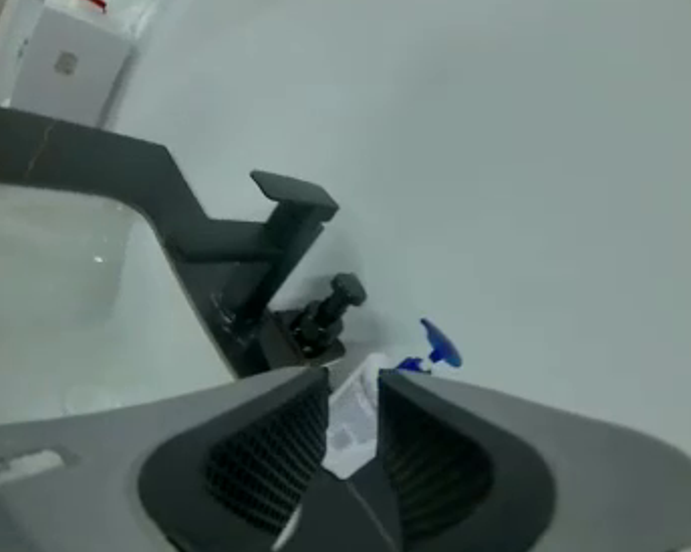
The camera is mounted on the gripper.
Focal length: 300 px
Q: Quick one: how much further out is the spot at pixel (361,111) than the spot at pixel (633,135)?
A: 13.5 centimetres
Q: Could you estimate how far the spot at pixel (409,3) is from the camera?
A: 26.6 centimetres
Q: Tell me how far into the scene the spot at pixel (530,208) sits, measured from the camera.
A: 24.1 centimetres
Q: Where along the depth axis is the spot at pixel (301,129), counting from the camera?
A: 36.4 centimetres
